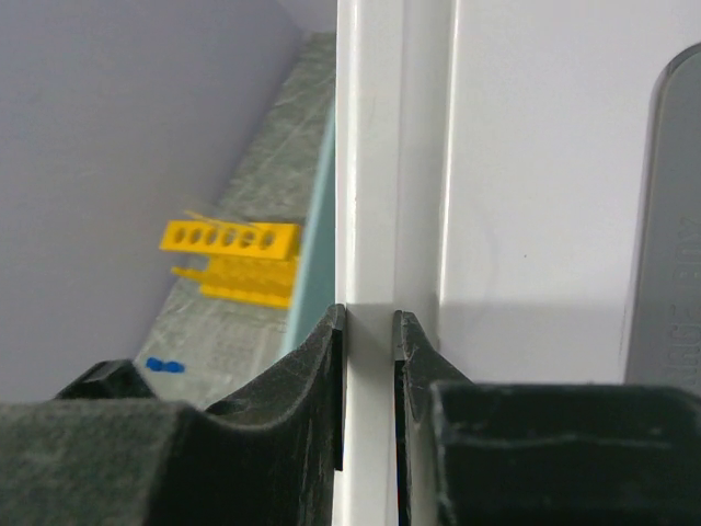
[request] Please report the distance between the lens and pixel column 203, row 434. In inches, please. Return JSON.
[reply] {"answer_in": 1.5}
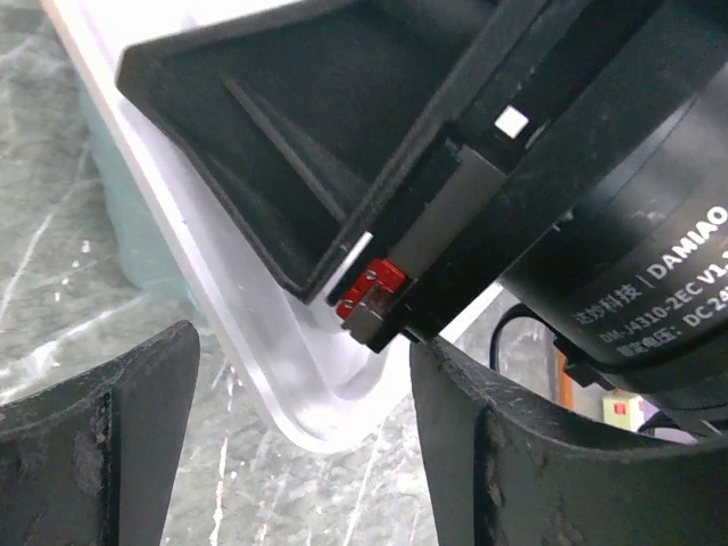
[request] Please report the distance between the lens and pixel column 666, row 216. In inches, please. Return JSON.
[reply] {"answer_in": 3.2}
